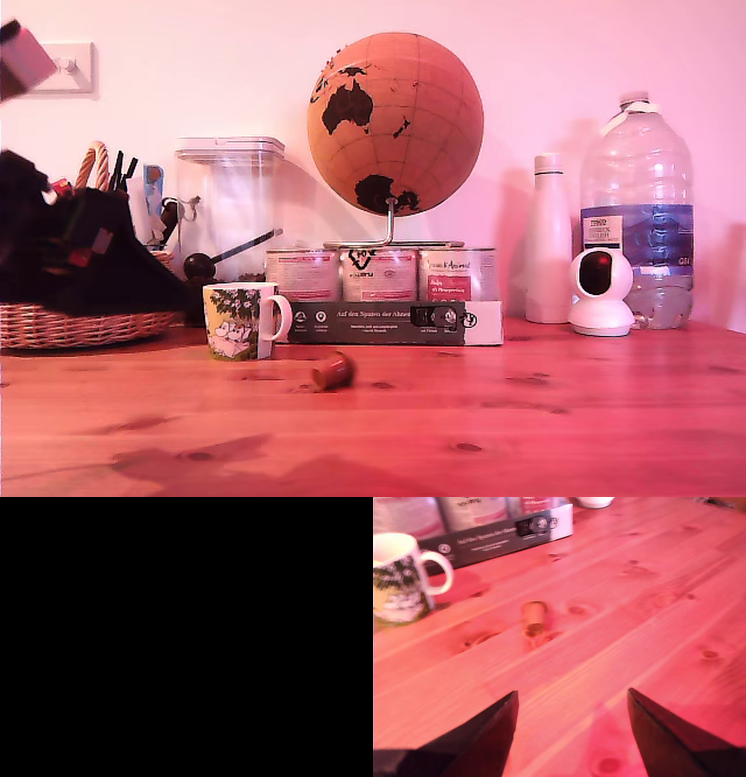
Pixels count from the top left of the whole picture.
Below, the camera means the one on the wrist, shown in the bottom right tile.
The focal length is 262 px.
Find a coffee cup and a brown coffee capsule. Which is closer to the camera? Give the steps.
Coffee cup: pixel (399, 578), depth ≈ 27.2 cm
Brown coffee capsule: pixel (534, 616), depth ≈ 31.6 cm
Comparison: 27.2 < 31.6
Closer: coffee cup
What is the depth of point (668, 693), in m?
0.234
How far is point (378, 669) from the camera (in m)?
0.261
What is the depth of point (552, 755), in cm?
19.7
